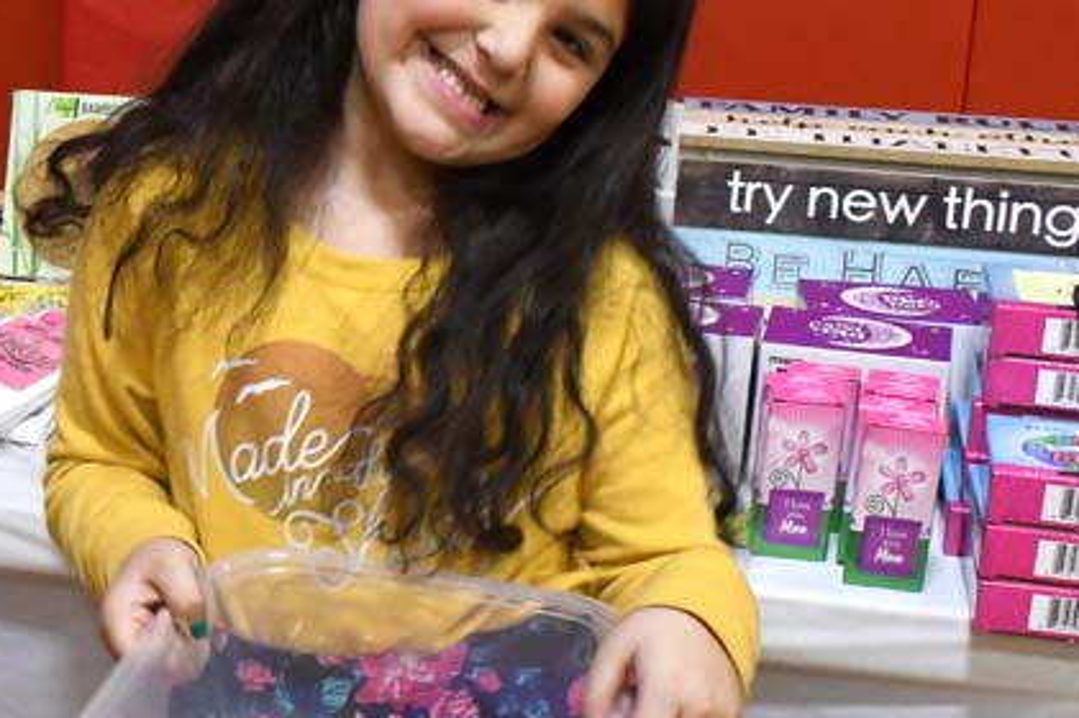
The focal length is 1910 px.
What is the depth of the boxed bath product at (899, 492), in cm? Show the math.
Edges: (907, 398), (877, 587)
Real size ≈ 10.9 cm
Apparent size = √((907 − 877)² + (587 − 398)²) = 191 px
Distance = focal length × real size / apparent size = 1910 × 10.9 / 191 = 109.0 cm
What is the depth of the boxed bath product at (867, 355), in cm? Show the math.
Edges: (759, 347), (952, 363)
Real size ≈ 11.4 cm
Apparent size = √((952 − 759)² + (363 − 347)²) = 194 px
Distance = focal length × real size / apparent size = 1910 × 11.4 / 194 = 112.2 cm
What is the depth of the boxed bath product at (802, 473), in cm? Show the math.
Edges: (813, 364), (781, 557)
Real size ≈ 11.4 cm
Apparent size = √((813 − 781)² + (557 − 364)²) = 196 px
Distance = focal length × real size / apparent size = 1910 × 11.4 / 196 = 111.1 cm
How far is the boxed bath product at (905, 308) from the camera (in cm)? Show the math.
Edges: (799, 279), (973, 381)
Real size ≈ 12.2 cm
Apparent size = √((973 − 799)² + (381 − 279)²) = 202 px
Distance = focal length × real size / apparent size = 1910 × 12.2 / 202 = 115.4 cm
